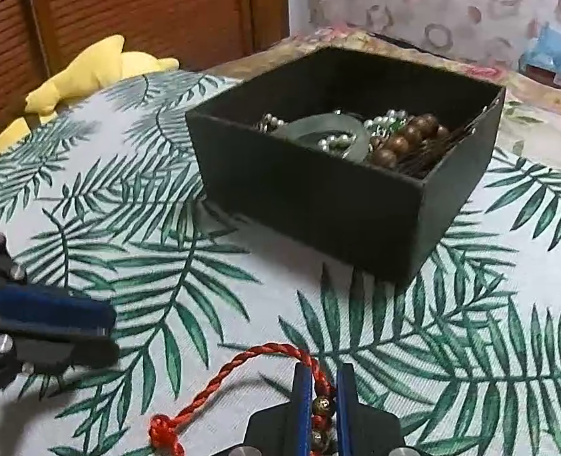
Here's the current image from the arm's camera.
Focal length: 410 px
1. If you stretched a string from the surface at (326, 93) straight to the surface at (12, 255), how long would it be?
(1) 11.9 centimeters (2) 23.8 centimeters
2
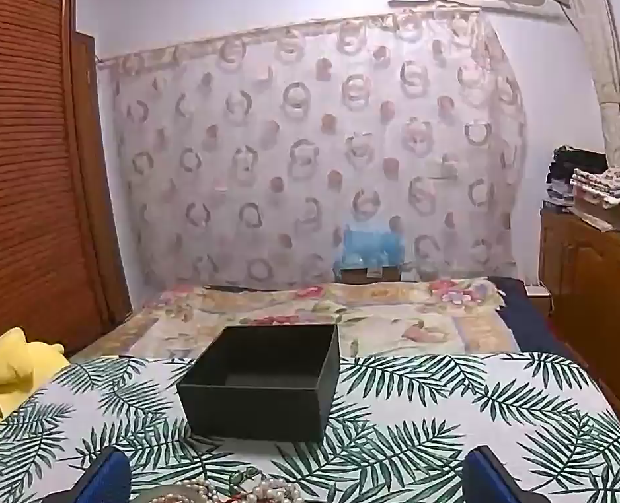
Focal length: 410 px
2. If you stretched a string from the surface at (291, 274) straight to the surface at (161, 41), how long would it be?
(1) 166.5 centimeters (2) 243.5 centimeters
1
